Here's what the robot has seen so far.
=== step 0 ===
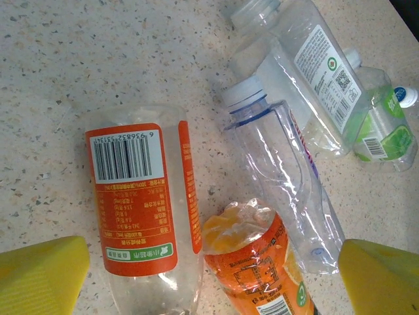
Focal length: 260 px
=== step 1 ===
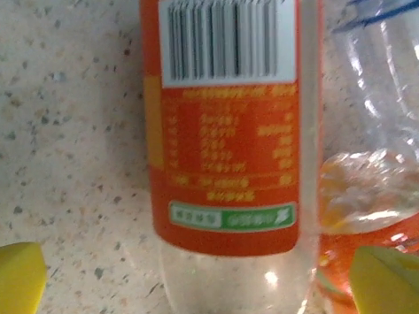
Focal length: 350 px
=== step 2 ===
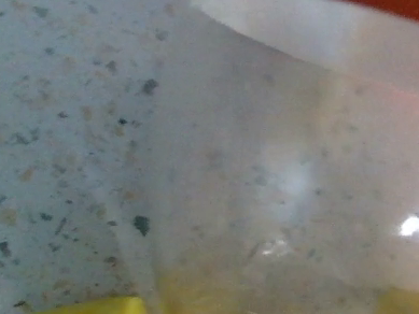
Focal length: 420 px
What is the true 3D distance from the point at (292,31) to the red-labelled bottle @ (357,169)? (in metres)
The distance from the point at (292,31) to the red-labelled bottle @ (357,169) is 0.032 meters.
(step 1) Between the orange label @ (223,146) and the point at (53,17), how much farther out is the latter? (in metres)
From the camera, the point at (53,17) is more distant than the orange label @ (223,146) by 0.024 meters.
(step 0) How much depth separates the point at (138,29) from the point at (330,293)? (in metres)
The distance from the camera to the point at (330,293) exceeds that to the point at (138,29) by 0.100 meters.
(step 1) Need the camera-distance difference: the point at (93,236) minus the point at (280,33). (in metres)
The front-to-back separation from the point at (280,33) back to the point at (93,236) is 0.043 meters.
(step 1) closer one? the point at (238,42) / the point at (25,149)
Measured from the camera, the closer of the point at (238,42) and the point at (25,149) is the point at (238,42).
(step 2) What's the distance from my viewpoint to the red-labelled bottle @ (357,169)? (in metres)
The photo places the red-labelled bottle @ (357,169) at a depth of 0.087 meters.
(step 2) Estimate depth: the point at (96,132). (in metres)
The camera depth at the point at (96,132) is 0.087 meters.
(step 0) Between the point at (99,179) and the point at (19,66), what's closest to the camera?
Out of the point at (99,179) and the point at (19,66), closest to the camera is the point at (99,179).
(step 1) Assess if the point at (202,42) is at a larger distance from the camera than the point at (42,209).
no
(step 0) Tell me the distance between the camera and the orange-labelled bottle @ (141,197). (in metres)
The distance between the lens and the orange-labelled bottle @ (141,197) is 0.121 meters.
